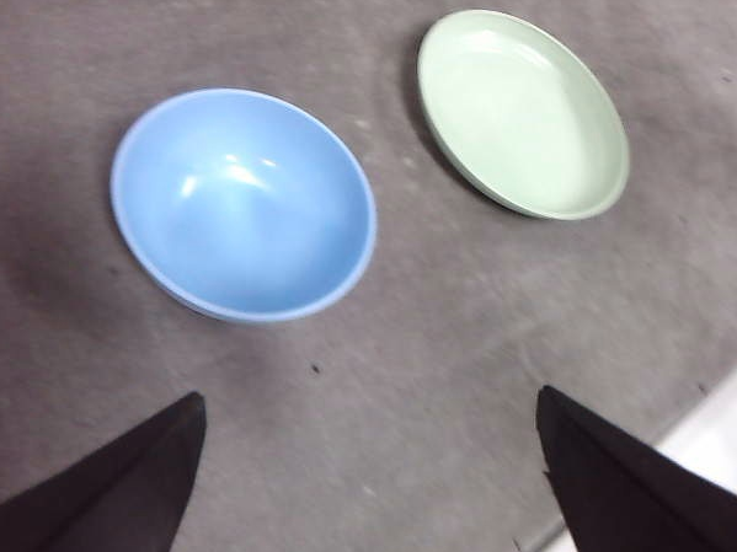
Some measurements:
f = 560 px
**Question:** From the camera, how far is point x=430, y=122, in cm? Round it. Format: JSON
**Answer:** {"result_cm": 42}

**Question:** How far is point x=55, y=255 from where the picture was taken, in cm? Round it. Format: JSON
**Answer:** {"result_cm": 30}

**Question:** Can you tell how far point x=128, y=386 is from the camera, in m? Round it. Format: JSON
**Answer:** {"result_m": 0.29}

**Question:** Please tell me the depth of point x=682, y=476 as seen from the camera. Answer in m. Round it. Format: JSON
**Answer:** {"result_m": 0.08}

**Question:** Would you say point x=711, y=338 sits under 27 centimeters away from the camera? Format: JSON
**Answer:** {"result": false}

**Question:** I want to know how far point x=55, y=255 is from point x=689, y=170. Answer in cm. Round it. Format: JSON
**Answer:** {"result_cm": 56}

